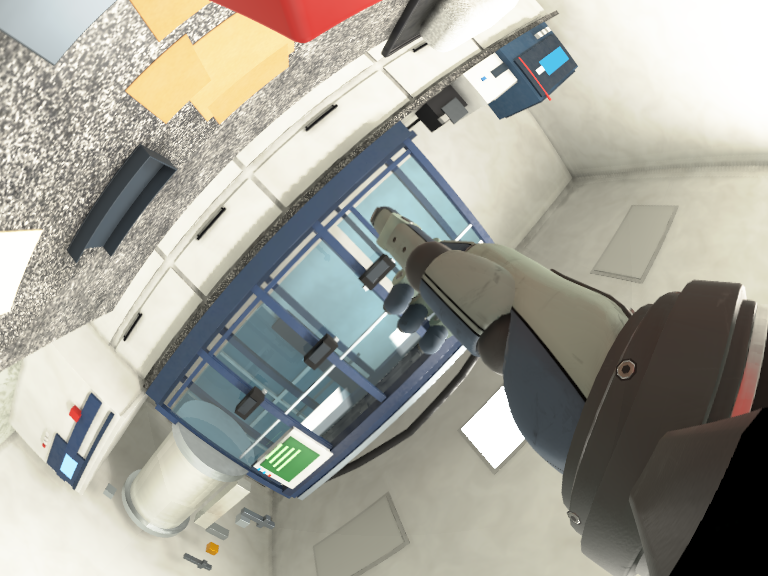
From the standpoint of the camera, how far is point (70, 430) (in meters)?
1.27

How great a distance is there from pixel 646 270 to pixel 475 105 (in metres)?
2.14

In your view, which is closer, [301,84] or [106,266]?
[106,266]

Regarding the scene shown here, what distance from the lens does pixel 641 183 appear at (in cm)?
295.0

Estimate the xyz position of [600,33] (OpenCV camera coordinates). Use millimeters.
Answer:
(2376, -2793, 2061)

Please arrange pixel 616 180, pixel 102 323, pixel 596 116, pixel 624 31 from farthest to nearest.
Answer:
pixel 616 180 > pixel 596 116 > pixel 624 31 > pixel 102 323

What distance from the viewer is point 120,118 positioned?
261mm

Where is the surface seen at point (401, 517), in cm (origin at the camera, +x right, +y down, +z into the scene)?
(15.6, 204.7, 229.7)

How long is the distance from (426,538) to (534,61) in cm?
403.8

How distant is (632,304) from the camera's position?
2.15 meters

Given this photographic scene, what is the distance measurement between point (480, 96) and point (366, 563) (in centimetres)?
400.5

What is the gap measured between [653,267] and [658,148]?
1850 mm

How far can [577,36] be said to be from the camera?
232.8cm

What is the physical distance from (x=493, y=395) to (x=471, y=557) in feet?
4.89

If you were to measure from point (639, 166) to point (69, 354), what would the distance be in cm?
614.3

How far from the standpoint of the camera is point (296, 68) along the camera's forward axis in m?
0.57

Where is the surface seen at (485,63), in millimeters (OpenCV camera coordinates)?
(805, -1781, 1973)

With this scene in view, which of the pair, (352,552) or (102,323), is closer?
(102,323)

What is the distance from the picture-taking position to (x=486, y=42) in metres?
2.03

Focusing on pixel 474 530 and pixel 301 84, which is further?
pixel 474 530

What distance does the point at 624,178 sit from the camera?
3.30 m

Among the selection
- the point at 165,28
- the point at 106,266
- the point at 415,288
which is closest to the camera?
the point at 415,288

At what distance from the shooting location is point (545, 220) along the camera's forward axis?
4.20 metres
